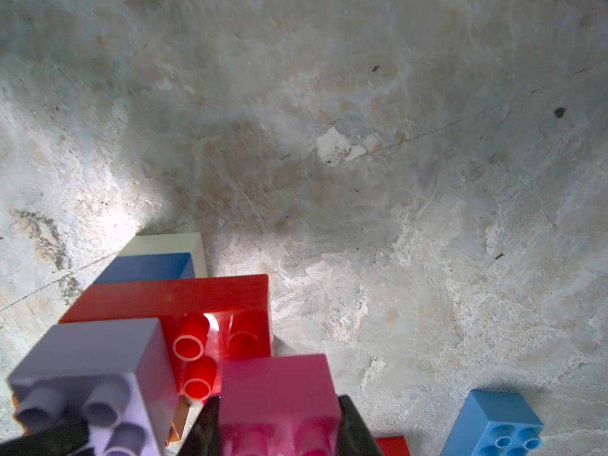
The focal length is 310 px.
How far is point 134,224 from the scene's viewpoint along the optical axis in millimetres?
134

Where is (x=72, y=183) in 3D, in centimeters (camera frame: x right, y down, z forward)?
(-9.9, -1.8, 12.4)

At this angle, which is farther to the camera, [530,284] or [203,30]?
[530,284]

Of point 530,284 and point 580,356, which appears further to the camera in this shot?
point 580,356

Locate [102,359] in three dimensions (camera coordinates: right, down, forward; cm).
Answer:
(-5.1, 3.1, 7.4)

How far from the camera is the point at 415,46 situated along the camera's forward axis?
119 mm

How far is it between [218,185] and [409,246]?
92 millimetres

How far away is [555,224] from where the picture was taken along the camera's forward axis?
155 millimetres

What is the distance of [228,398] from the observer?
0.257 ft

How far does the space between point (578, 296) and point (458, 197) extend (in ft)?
0.299

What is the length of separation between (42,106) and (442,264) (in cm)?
18.4

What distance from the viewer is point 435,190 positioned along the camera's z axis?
14.2 cm

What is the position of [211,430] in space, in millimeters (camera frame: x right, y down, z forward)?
(-23, 48, 76)

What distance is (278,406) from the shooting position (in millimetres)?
78

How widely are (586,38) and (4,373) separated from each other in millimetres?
309

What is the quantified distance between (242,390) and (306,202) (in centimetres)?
7.9

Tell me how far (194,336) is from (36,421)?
0.040 metres

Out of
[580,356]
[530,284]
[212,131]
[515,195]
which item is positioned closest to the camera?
[212,131]

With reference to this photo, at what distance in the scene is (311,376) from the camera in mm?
86

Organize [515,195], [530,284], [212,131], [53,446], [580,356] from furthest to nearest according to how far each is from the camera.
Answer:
[580,356] → [530,284] → [515,195] → [212,131] → [53,446]

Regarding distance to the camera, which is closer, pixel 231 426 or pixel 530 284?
pixel 231 426

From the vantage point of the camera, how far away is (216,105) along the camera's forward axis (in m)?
0.119

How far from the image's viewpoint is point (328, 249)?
0.489 ft
